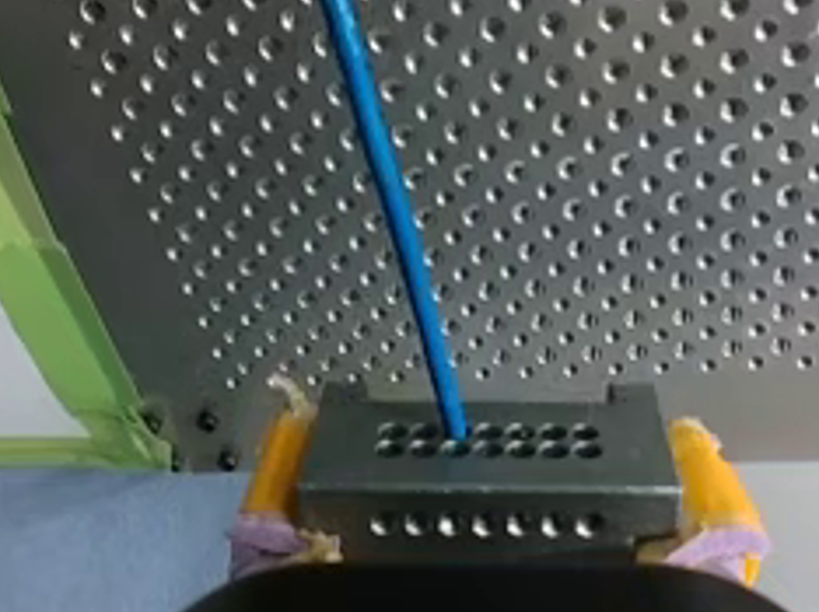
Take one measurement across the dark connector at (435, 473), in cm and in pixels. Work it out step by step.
Actual size ≈ 4.1 cm
Endpoints: (299, 473), (677, 473)
Size in the image = 677 - 299 = 378 px
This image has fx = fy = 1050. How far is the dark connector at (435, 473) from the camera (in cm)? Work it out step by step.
Depth = focal length × actual size / size in the image = 1050 × 4.1 / 378 = 11.4 cm
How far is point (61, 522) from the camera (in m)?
0.641
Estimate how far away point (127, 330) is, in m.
0.483
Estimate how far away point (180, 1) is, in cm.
36.6
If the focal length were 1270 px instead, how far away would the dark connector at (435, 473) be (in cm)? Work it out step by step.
Depth = focal length × actual size / size in the image = 1270 × 4.1 / 378 = 13.8 cm
